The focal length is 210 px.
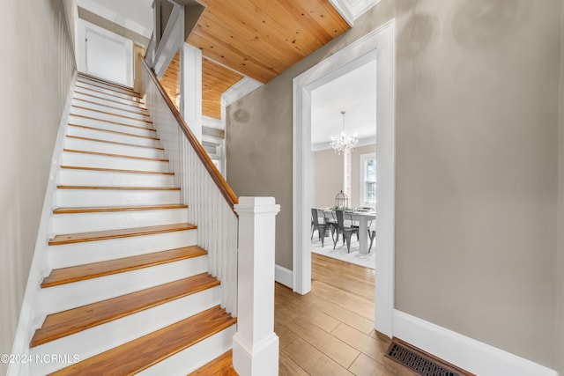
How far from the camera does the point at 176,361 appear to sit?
123cm

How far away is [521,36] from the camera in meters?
1.24

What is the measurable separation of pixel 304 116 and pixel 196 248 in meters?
1.89

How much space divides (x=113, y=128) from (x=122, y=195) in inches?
56.9

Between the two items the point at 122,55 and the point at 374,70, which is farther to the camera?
the point at 122,55

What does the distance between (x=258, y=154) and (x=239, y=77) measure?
4.08ft

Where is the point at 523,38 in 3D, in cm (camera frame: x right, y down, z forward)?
(141, -87, 123)

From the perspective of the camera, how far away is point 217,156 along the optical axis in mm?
4305

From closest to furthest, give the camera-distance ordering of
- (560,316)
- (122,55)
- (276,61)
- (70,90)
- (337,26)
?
(560,316) → (337,26) → (276,61) → (70,90) → (122,55)

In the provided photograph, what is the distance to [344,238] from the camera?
4578 mm

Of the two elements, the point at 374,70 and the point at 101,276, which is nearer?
the point at 101,276

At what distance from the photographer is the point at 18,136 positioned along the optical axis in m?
0.96

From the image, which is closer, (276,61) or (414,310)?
(414,310)

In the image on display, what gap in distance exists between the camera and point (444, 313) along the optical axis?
60.2 inches

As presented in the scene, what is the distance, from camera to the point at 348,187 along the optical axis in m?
7.31

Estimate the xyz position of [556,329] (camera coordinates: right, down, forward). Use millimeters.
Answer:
(1506, 778, 1160)

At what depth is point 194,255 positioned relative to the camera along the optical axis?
1726mm

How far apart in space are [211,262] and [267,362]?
0.82 meters

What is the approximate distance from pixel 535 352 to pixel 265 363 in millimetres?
1571

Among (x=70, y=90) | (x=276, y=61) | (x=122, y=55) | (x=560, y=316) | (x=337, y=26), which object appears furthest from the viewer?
(x=122, y=55)

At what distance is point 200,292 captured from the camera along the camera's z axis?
1.55 metres

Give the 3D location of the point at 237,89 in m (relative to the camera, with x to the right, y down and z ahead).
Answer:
(-0.75, -1.66, 3.55)

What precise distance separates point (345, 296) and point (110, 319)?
218 cm
